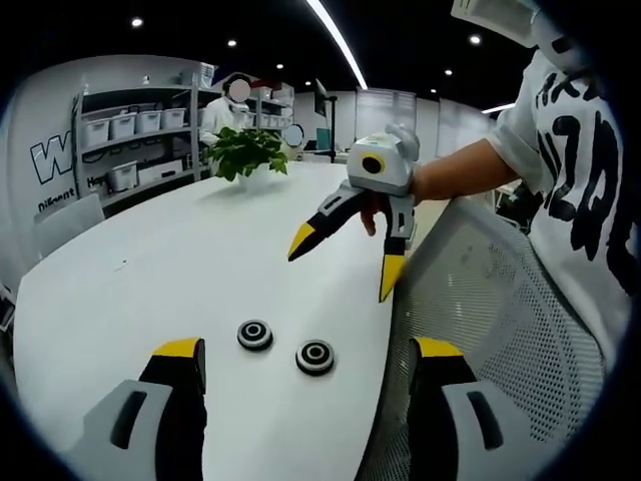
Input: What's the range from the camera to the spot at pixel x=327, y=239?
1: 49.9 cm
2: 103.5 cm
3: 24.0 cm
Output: 1
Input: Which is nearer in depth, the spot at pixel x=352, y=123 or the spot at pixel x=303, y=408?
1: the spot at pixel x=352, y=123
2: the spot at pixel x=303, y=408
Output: 2
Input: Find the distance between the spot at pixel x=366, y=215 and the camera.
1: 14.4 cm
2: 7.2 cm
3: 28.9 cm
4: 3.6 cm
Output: 3
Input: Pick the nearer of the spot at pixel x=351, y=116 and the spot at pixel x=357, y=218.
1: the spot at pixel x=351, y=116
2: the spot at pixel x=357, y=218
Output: 2
